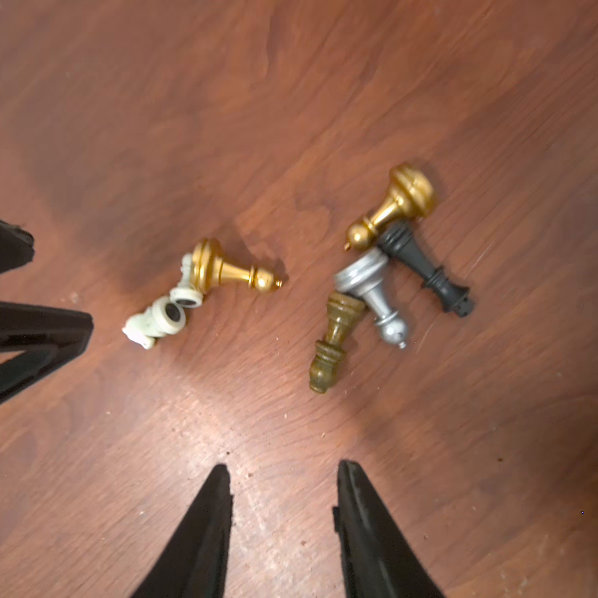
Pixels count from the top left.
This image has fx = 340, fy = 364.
In a mirrored copy of the camera image, which side of the black pawn @ (396, 241) would the gold pawn @ (213, 270) appear on: left or right?
Answer: right
If a line-scan sensor read this frame column by column starting from the right edge, which would it capture first, the black pawn @ (396, 241) or the gold pawn @ (213, 270)?
Answer: the black pawn
